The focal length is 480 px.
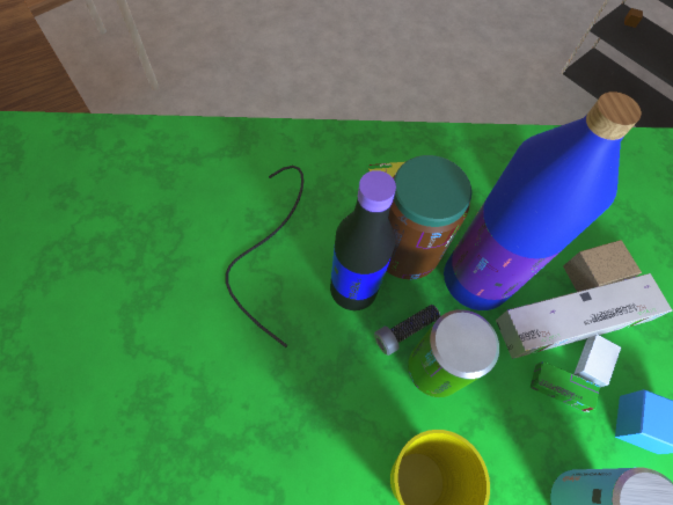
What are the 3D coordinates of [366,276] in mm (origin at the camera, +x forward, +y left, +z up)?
(485, -31, -24)

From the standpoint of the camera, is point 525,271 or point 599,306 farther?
point 599,306

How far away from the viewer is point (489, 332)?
454 mm

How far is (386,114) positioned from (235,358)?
1.409 m

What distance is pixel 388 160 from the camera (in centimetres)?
68.5

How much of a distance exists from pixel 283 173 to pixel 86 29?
1.706 m

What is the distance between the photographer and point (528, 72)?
6.241 feet

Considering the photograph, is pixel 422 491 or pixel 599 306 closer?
pixel 422 491

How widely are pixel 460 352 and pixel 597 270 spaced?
0.248 metres

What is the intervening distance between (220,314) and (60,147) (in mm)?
343

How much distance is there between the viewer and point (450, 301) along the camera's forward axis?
0.596 metres

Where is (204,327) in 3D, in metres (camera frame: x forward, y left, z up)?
(0.567, 0.157, -0.089)

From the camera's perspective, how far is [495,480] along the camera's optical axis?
0.512 metres

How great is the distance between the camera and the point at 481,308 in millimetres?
588

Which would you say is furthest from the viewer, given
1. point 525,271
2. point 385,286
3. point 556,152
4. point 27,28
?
point 27,28

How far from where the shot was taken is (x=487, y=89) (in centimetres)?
185.0

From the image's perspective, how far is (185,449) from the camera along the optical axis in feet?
1.669

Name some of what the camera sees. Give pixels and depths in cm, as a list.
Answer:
- bottle (364, 244): 44.2 cm
- box (565, 387): 53.8 cm
